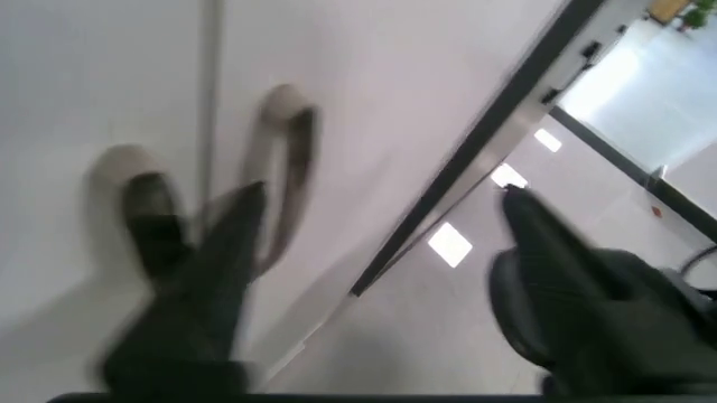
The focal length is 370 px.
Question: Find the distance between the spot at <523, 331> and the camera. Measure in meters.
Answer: approximately 0.236 m

